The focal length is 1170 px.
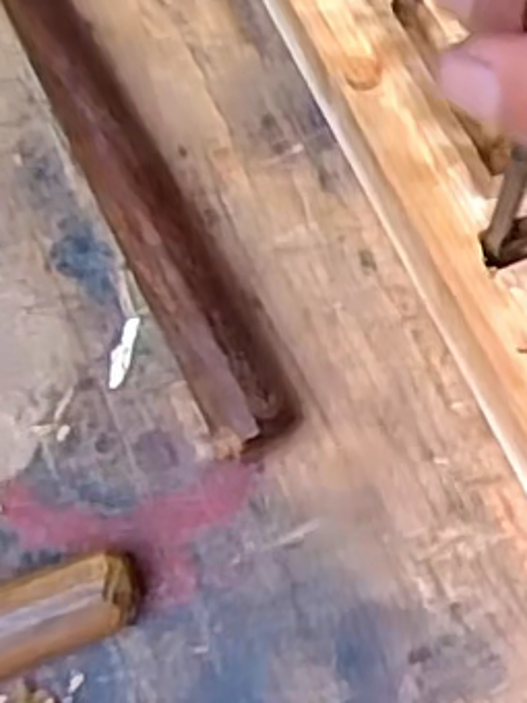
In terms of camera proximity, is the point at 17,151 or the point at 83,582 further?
the point at 17,151

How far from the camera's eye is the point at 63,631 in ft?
0.78

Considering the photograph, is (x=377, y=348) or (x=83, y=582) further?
(x=377, y=348)

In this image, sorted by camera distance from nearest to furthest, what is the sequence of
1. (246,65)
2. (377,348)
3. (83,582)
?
(83,582) → (377,348) → (246,65)

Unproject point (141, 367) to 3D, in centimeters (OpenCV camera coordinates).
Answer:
(-2.7, 0.3, 26.7)

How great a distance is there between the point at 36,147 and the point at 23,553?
0.315 feet

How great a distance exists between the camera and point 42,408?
0.870ft

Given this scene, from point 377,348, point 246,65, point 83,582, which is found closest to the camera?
point 83,582

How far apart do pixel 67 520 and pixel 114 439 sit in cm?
1.9

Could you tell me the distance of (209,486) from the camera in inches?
10.13

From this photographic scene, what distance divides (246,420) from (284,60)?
9.9 cm

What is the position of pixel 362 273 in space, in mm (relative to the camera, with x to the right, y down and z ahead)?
(23, -18, 270)

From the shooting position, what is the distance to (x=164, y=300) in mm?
253

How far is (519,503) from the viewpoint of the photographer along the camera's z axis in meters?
0.25

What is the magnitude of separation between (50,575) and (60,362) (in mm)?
50

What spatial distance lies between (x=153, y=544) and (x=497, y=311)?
0.286ft

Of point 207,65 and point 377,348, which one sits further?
point 207,65

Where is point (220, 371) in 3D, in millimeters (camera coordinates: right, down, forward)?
(-9, 4, 245)

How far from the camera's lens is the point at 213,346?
0.809 ft

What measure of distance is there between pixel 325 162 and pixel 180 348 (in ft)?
0.21

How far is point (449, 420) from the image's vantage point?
0.26 metres

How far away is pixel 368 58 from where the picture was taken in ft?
0.85

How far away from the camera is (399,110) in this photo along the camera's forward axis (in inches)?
10.08
